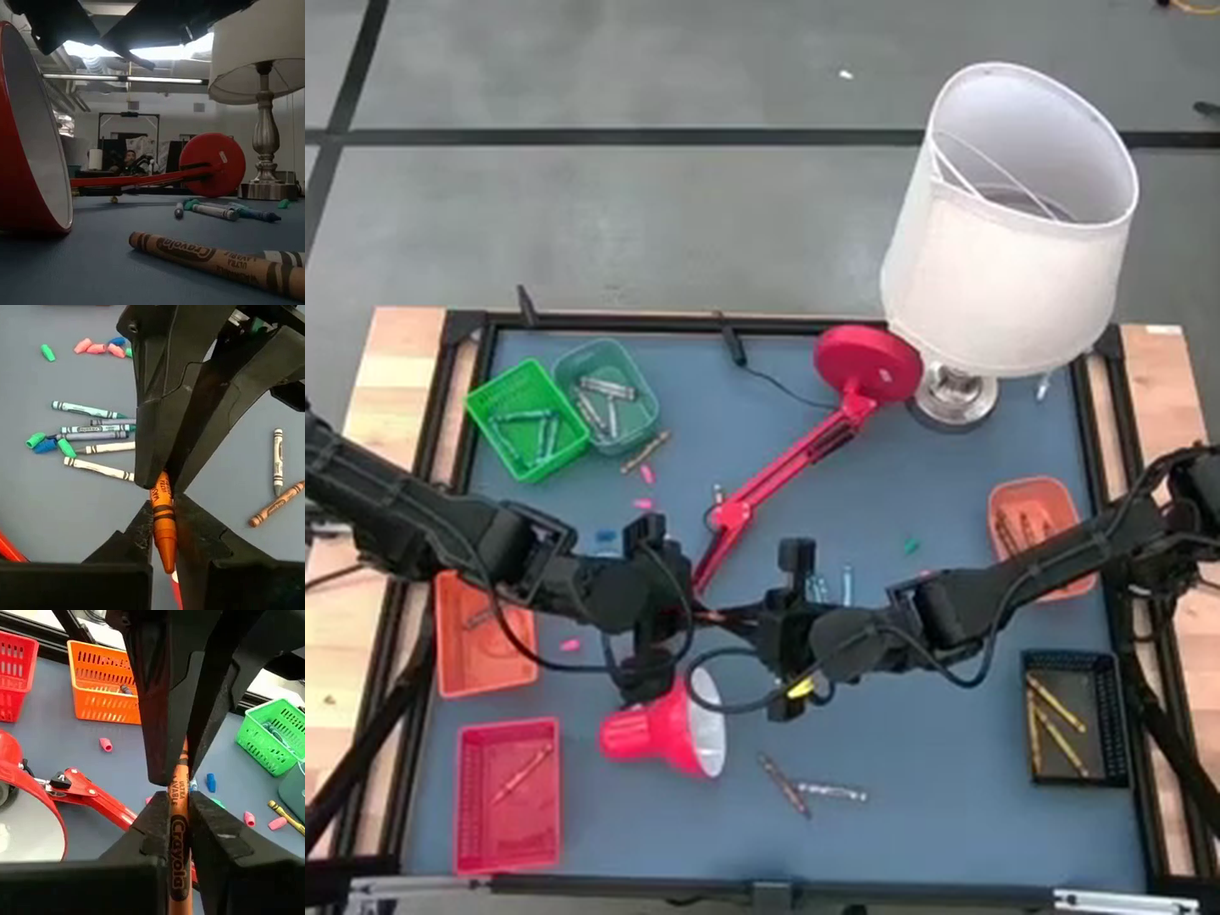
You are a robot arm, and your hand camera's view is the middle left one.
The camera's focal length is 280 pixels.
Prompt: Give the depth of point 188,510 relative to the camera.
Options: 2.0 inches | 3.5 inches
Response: 3.5 inches

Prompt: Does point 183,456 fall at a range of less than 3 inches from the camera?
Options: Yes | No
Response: No

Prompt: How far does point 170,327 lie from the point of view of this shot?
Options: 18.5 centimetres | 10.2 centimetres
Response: 10.2 centimetres

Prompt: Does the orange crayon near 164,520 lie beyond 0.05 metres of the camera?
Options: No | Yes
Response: Yes

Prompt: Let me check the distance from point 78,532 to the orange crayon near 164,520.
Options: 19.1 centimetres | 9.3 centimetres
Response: 19.1 centimetres

